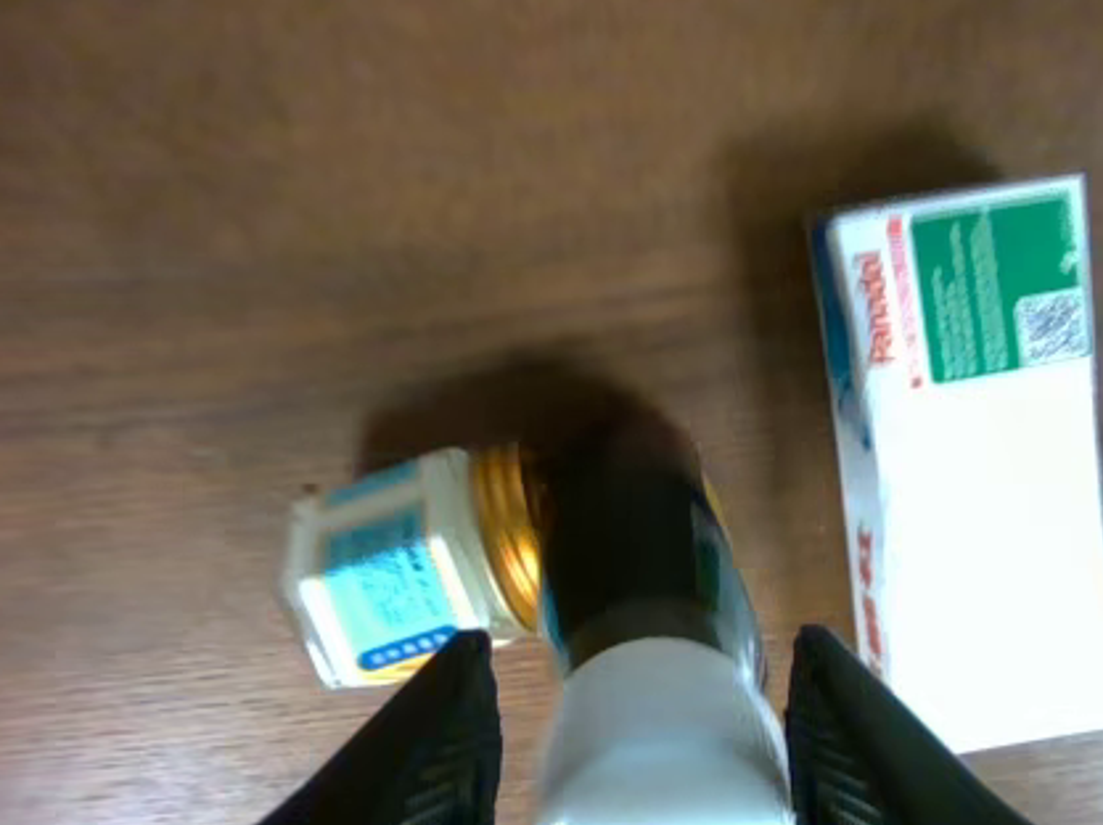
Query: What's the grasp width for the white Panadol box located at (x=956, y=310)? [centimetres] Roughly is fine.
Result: 5
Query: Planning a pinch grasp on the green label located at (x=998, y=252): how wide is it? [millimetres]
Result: 33
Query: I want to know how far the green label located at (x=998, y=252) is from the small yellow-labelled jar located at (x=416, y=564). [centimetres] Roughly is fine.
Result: 13
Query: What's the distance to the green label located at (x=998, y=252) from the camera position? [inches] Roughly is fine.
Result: 7
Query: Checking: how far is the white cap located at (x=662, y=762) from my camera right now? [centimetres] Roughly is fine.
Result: 9
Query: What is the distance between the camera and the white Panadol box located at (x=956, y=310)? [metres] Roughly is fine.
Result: 0.17
